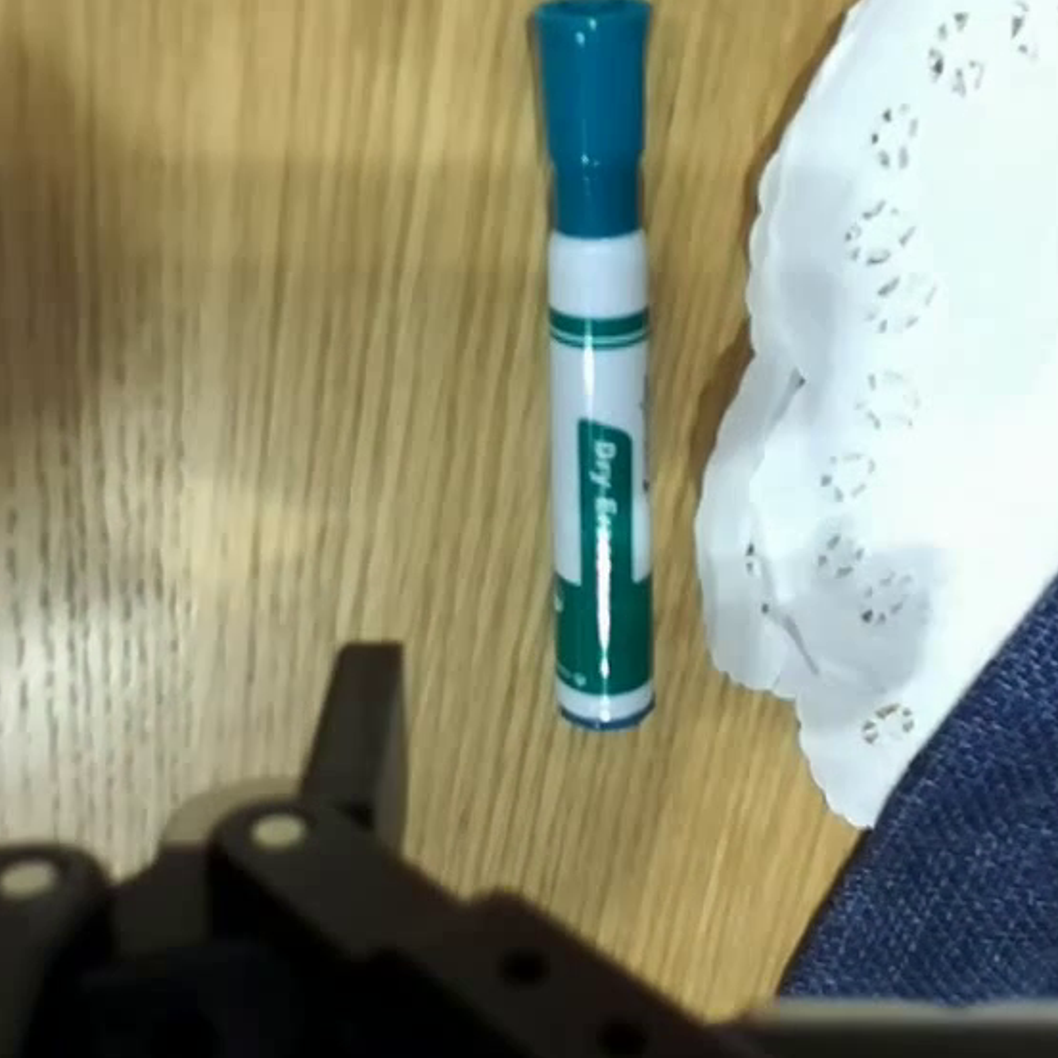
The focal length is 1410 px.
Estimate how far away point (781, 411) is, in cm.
25.6
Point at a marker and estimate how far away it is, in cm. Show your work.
Location: (598, 416)
Opposite edges: (550, 362), (647, 362)
Apparent size = 647 - 550 = 97 px
True size ~ 1.6 cm
Distance = focal length * true size / apparent size = 1410 * 1.6 / 97 = 23.3 cm
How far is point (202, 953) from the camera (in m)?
0.111
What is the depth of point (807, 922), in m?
0.334
